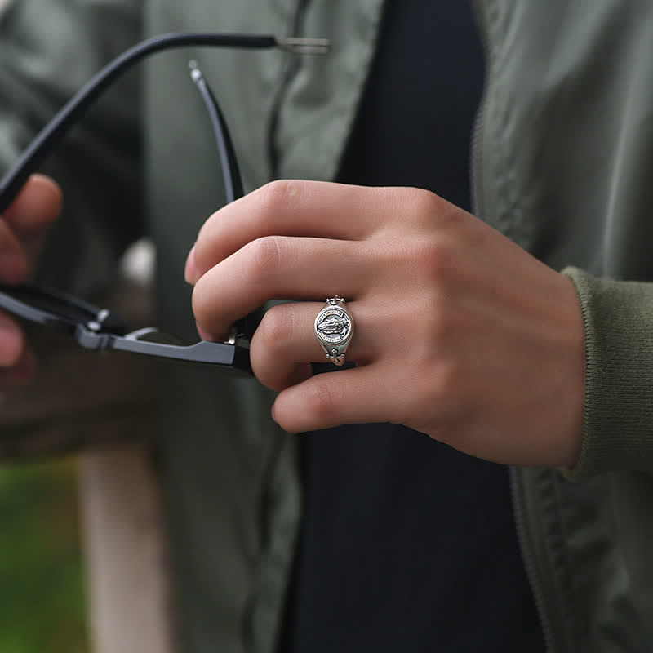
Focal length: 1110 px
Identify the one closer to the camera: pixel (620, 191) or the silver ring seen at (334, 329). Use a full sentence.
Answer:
Looking at pixel (620, 191) and the silver ring seen at (334, 329), what sits nearer the lens is the silver ring seen at (334, 329).
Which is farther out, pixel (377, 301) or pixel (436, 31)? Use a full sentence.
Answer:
Of pixel (377, 301) and pixel (436, 31), the more remote from the camera is pixel (436, 31).
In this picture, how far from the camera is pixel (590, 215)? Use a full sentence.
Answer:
Seen from the camera, pixel (590, 215) lies at a depth of 410 mm.
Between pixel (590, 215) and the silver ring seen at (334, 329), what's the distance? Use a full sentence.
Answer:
Taking depth into account, pixel (590, 215) and the silver ring seen at (334, 329) are 132 mm apart.
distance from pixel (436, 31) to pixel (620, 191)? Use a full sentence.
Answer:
A straight line from pixel (436, 31) to pixel (620, 191) would be 105 mm long.
